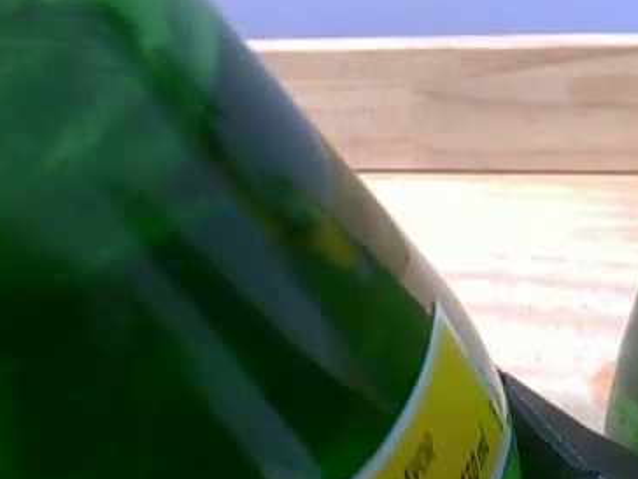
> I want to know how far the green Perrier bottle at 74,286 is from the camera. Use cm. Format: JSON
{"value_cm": 6.1}
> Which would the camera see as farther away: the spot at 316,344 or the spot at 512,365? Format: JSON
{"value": "spot at 512,365"}
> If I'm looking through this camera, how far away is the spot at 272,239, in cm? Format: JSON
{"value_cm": 7.3}
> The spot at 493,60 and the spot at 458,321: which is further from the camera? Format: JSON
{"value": "spot at 493,60"}
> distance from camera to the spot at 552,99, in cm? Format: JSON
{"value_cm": 26.4}
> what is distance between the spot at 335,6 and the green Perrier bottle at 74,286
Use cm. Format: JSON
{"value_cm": 31.6}
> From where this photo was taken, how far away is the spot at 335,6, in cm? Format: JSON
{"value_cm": 35.2}
